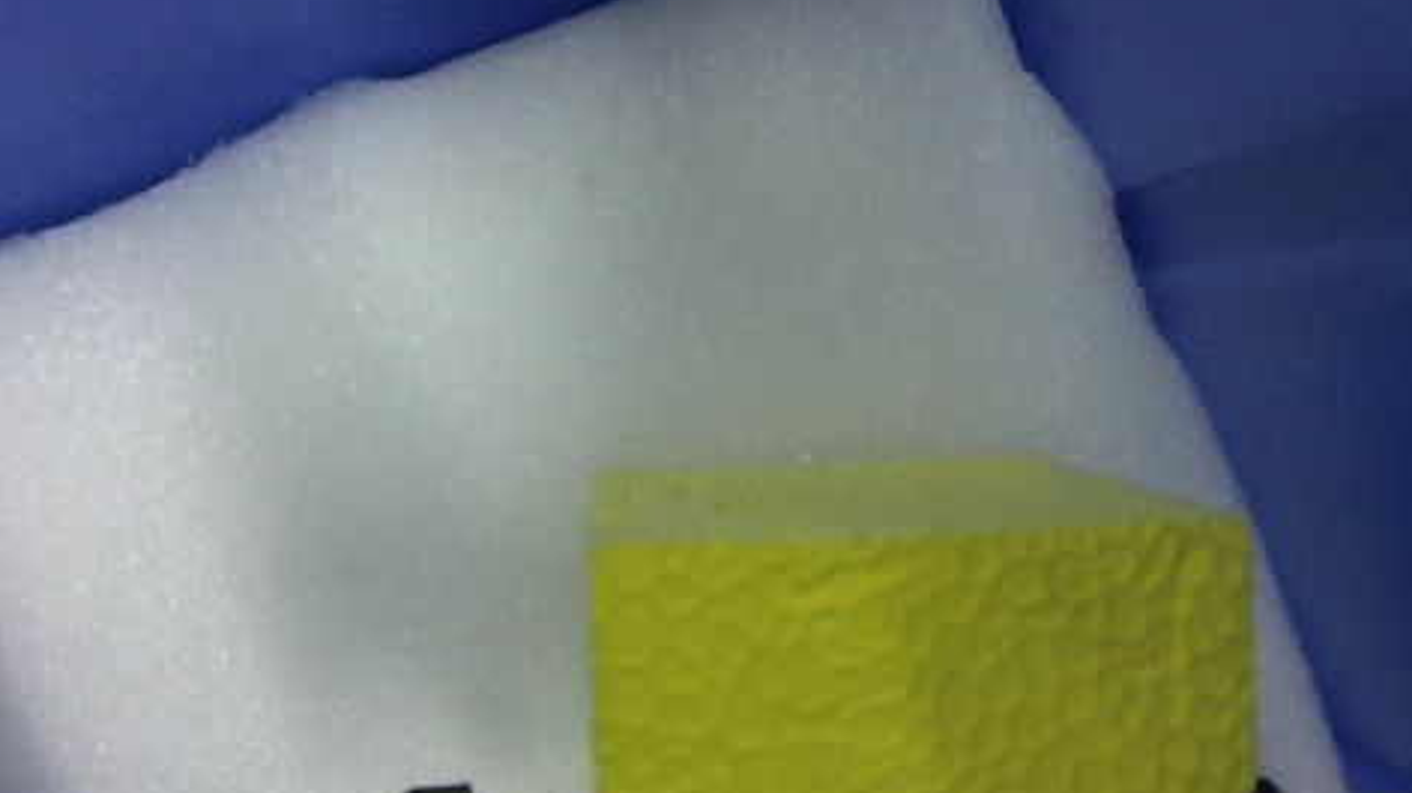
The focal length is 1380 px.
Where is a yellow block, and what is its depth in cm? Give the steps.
Location: (928, 785)
Edge pixels: (596, 757), (1254, 757)
Apparent size = 1254 - 596 = 658 px
Physical size ≈ 5.8 cm
Depth = focal length · physical size / apparent size = 1380 · 5.8 / 658 = 12.2 cm
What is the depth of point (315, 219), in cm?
17.5
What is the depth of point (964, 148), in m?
0.179
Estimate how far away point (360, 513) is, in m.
0.173
